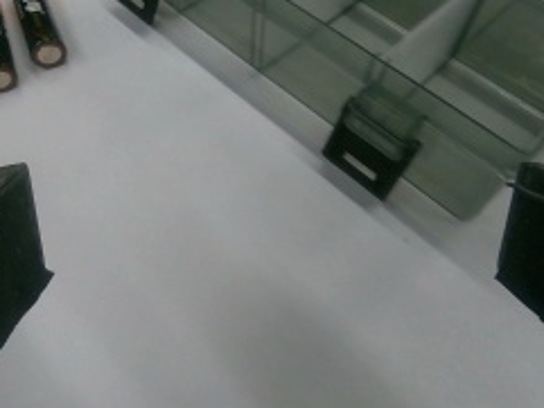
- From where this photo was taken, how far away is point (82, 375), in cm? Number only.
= 13.0
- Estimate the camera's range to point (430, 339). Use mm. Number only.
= 141
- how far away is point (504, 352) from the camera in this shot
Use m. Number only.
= 0.141
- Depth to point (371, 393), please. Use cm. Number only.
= 13.3
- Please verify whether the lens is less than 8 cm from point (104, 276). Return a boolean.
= False
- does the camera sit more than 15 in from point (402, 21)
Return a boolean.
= False
